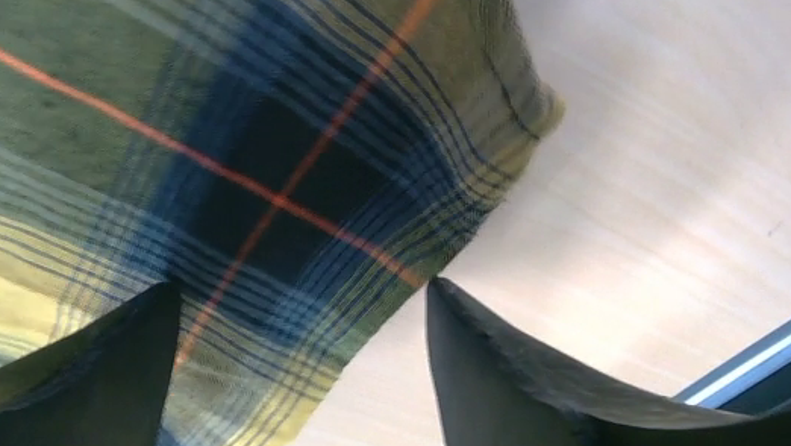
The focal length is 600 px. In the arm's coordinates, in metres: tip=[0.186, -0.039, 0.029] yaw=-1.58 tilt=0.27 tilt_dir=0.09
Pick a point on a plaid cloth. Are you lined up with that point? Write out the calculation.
Plaid cloth: pixel (237, 73)
Where the gripper would land: (302, 289)
Offset right in the picture ≈ -0.011 m
Offset up in the picture ≈ 0.058 m
Picture right, in the arm's axes = (cos(yaw), sin(yaw)) = (cos(-1.58), sin(-1.58)) = (-0.009, -1.000)
Picture up, in the arm's axes = (-sin(yaw), cos(yaw)) = (1.000, -0.009)
Move = offset right × picture right + offset up × picture up = -0.011 × (-0.009, -1.000) + 0.058 × (1.000, -0.009) = (0.058, 0.010) m
Target = tip + move = (0.186, -0.039) + (0.058, 0.010) = (0.244, -0.029) m
Length of the move = √(0.058² + 0.010²) = 0.059 m
Lined up (within 0.02 m)? 0.059 ≥ 0.02, so no
